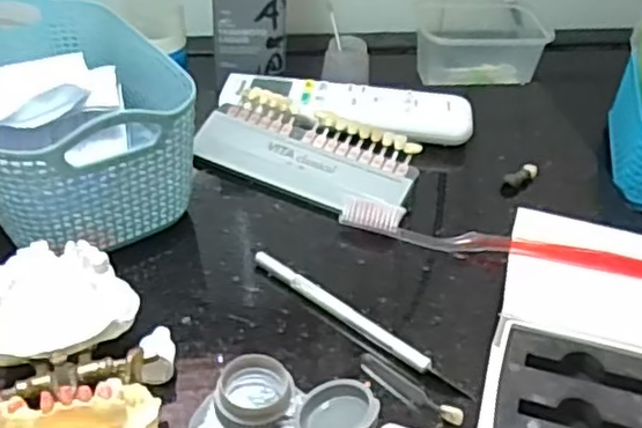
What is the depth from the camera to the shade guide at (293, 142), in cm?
47.4
